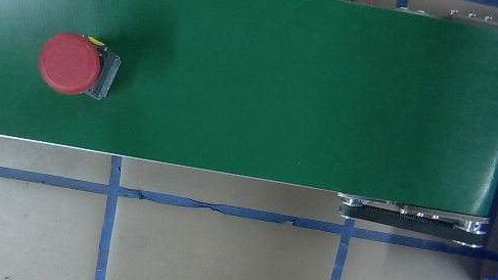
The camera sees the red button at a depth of 328mm.
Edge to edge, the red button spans 41mm.
